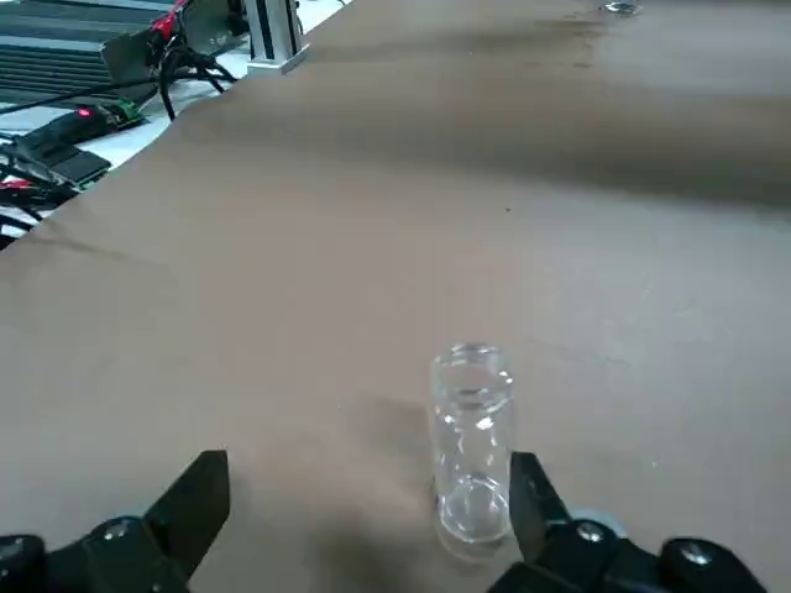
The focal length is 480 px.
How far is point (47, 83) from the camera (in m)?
0.44
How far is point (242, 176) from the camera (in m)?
0.36
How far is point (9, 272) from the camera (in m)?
0.28
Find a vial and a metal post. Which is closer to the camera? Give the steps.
Vial: at (473, 423), depth ≈ 19.9 cm
Metal post: at (276, 36), depth ≈ 49.9 cm
Depths: 19.9 < 49.9
Closer: vial
